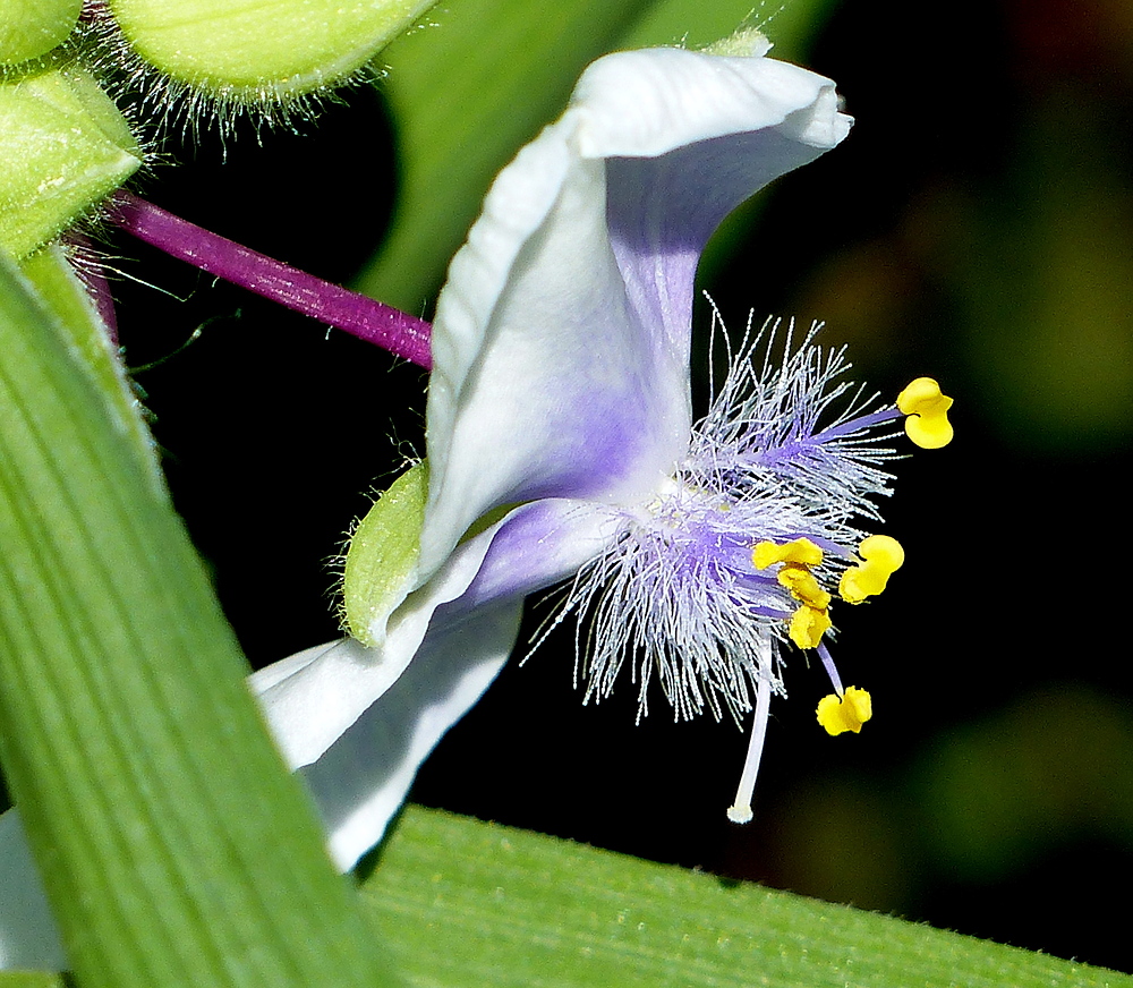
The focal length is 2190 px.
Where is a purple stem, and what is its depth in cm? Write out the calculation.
Position in the image: (274, 279)
Edges: (111, 206), (428, 349)
Size in pixels = √((428 - 111)² + (349 - 206)²) = 348 px
Physical size ≈ 1.4 cm
Depth = focal length × physical size / size in pixels = 2190 × 1.4 / 348 = 8.8 cm
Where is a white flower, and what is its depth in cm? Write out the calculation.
Position in the image: (547, 398)
Edges: (332, 845), (723, 58)
Size in pixels = √((723 - 332)² + (845 - 58)²) = 879 px
Physical size ≈ 3.5 cm
Depth = focal length × physical size / size in pixels = 2190 × 3.5 / 879 = 8.7 cm
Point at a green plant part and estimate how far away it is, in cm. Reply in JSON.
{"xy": [383, 555], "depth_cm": 8.4}
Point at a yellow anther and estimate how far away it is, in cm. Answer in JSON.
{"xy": [926, 414], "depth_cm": 9.6}
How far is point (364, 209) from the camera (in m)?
0.108
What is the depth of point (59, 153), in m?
0.080
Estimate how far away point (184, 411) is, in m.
0.114
